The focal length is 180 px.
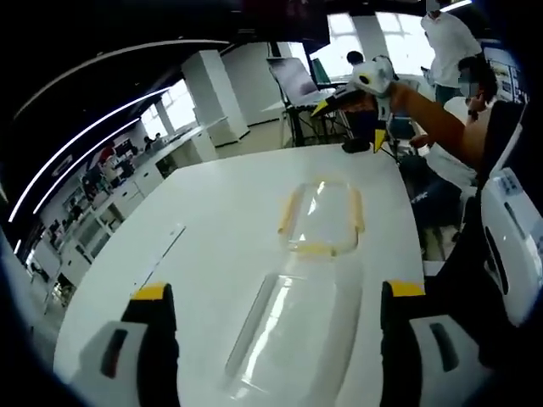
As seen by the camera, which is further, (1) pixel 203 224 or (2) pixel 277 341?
(1) pixel 203 224

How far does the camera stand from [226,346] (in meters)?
0.194

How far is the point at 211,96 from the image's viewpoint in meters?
3.331

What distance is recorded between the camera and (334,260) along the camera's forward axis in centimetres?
26.7

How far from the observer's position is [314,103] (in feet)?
2.019

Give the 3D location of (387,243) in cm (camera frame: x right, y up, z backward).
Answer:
(18.7, -6.7, -25.2)

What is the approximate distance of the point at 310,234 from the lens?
1.061ft

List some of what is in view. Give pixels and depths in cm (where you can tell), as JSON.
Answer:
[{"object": "white worktop", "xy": [212, 220], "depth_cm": 45.8}, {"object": "clear storage box", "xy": [297, 335]}]

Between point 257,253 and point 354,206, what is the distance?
21.0cm

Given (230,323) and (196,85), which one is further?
(196,85)

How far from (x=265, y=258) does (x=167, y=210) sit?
50.0 cm

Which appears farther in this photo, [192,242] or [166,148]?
[166,148]

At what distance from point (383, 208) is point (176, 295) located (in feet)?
1.488

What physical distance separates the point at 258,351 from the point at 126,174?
10.553 ft

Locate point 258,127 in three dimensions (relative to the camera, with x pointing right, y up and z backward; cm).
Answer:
(-45.0, 198.8, -438.1)

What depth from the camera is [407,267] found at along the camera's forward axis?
0.205 metres

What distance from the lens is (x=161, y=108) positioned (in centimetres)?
452.8

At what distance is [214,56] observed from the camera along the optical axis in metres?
3.014
